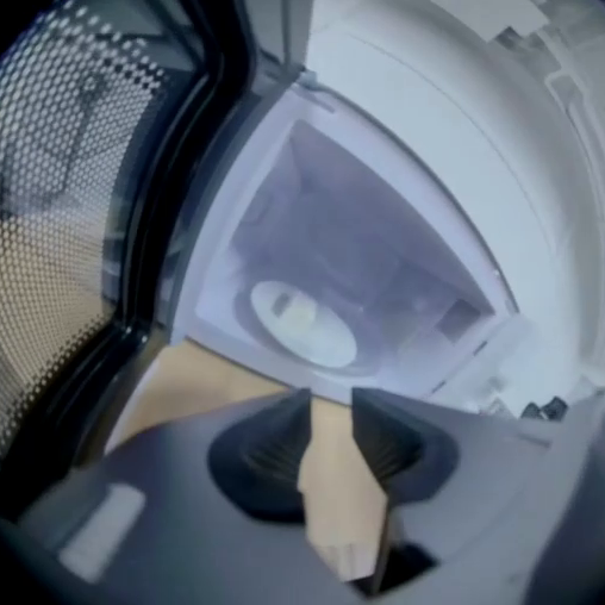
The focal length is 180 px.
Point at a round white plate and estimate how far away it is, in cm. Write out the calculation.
Location: (300, 324)
Opposite edges: (251, 293), (355, 358)
Span in the image = sqrt((355 - 251)^2 + (358 - 293)^2) = 123 px
Actual span: about 14.4 cm
Depth = focal length * actual span / span in the image = 180 * 14.4 / 123 = 21.1 cm
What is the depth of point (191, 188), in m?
0.07
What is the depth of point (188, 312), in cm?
13.4
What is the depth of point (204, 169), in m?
0.07
